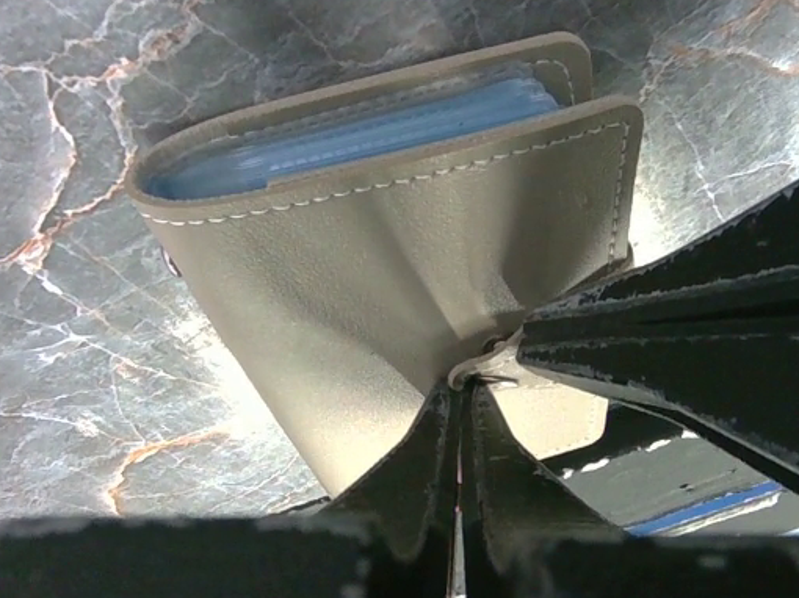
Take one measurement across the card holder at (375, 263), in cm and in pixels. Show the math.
Physical span ≈ 7.8 cm
Opposite edges: (222, 336), (590, 84)
Span in the image = √((590 − 222)² + (336 − 84)²) = 446 px
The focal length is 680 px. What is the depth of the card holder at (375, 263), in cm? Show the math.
Distance from the camera = focal length × physical span ÷ span in the image = 680 × 7.8 ÷ 446 = 11.9 cm
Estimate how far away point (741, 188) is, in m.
0.141
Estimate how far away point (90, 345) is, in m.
0.138
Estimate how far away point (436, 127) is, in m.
0.105
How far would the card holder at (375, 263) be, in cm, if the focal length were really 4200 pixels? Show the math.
Distance from the camera = focal length × physical span ÷ span in the image = 4200 × 7.8 ÷ 446 = 73.5 cm
